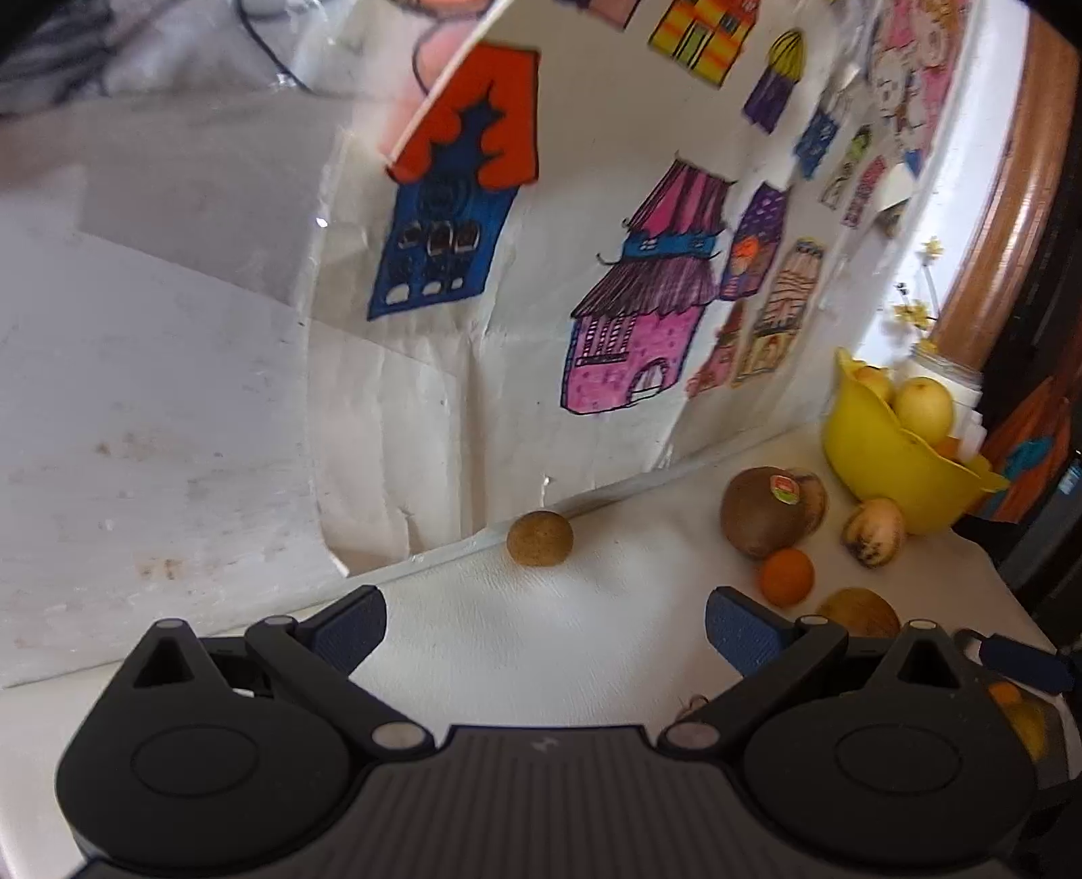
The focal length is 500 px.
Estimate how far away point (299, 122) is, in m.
0.08
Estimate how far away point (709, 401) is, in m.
0.28
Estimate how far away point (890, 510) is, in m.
0.31
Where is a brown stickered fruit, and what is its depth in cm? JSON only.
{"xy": [763, 512], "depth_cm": 27.5}
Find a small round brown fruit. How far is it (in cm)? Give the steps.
Pixel: (539, 538)
Edges: (505, 541), (574, 536)
Size in pixels = sqrt((574 - 505)^2 + (541 - 536)^2) = 69 px
Real size ≈ 3.1 cm
Depth = focal length * real size / size in pixels = 500 * 3.1 / 69 = 22.5 cm
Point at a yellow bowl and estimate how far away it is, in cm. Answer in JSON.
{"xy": [880, 467], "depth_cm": 35.8}
